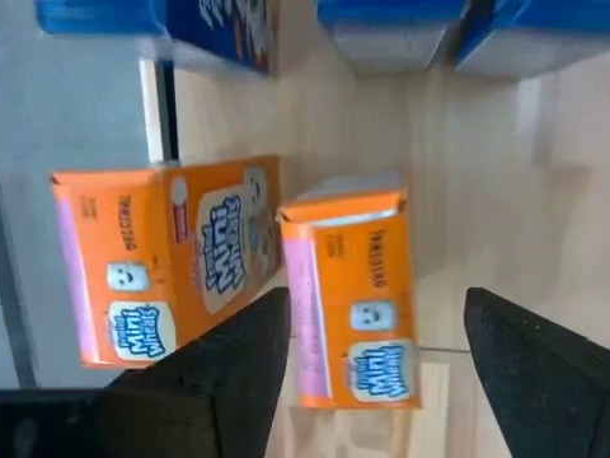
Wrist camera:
What distance separates the surface at (520,155) from the camera, in cm? Leave out the unit. 25.8
Need depth of the surface at (319,158) from the camera. I need it in cm. Leave out the unit. 24.5
Which is closer: the surface at (497,417), the surface at (557,126)? surface at (497,417)
At what distance from the camera does the surface at (272,270) appear, in cm? Leave out the unit. 24.4
Let me know the depth of the surface at (22,98). I need it in cm. Leave out the unit. 127.5
Depth of the surface at (338,336) from the viewer, in cm? Leave out the unit. 13.0
